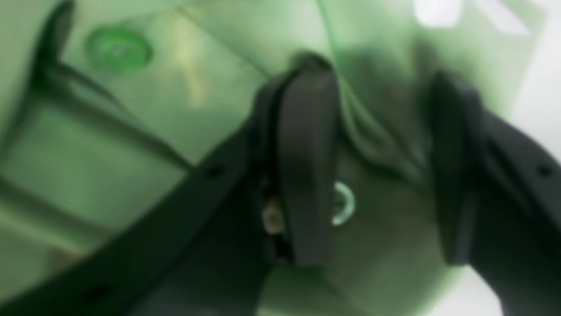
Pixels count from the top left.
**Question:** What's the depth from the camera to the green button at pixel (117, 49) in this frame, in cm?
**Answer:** The green button at pixel (117, 49) sits about 12.8 centimetres away.

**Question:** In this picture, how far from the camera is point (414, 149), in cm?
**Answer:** I'd say 11.4 centimetres.

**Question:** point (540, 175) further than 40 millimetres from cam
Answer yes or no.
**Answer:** yes

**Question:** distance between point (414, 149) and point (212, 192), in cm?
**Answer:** Around 5.6 centimetres.

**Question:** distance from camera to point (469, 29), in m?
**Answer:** Somewhere near 0.108 metres.

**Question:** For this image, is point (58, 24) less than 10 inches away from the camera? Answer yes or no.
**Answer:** yes

